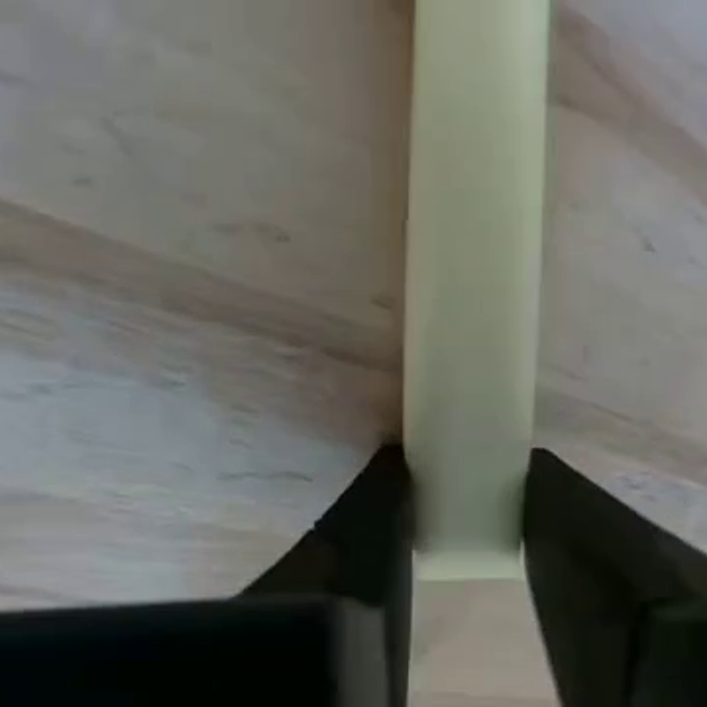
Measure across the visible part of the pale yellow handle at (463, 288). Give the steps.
Actual size ≈ 1.9 cm
Edge pixels: (404, 287), (538, 291)
Size in the image = √((538 − 404)² + (291 − 287)²) = 134 px
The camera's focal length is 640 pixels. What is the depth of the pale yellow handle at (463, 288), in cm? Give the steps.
Depth = focal length × actual size / size in the image = 640 × 1.9 / 134 = 9.1 cm
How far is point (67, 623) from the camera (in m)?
0.04
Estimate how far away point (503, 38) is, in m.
0.08
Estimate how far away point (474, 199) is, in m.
0.08
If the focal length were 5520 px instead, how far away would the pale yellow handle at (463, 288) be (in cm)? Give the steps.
Depth = focal length × actual size / size in the image = 5520 × 1.9 / 134 = 78.3 cm
